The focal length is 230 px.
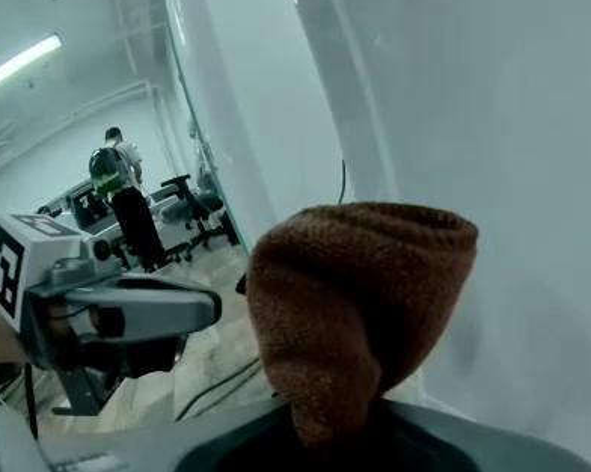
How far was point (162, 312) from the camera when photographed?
0.443 feet

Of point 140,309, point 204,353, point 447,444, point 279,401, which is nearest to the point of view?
point 447,444

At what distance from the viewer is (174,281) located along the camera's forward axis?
18.2cm

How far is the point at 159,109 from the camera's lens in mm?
3747

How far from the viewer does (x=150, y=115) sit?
144.73 inches

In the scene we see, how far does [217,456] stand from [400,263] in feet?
0.266

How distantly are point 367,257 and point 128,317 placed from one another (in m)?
0.147

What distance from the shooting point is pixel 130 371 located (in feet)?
0.542

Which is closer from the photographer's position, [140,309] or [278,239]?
[278,239]

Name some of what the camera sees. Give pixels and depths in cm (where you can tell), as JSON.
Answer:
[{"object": "cloth", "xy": [359, 290], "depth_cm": 6.9}, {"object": "white side panel", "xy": [573, 196]}]

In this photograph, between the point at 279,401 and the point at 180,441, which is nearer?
the point at 180,441

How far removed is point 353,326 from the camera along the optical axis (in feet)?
0.221

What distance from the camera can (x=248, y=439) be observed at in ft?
0.181

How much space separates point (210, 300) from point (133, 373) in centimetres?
12.0

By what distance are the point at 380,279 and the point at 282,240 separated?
34mm

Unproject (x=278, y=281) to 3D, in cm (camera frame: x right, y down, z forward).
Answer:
(-0.6, 1.5, 7.6)

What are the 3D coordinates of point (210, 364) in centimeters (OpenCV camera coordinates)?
(-15.7, 21.7, 35.4)

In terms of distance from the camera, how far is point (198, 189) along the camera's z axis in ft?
6.624
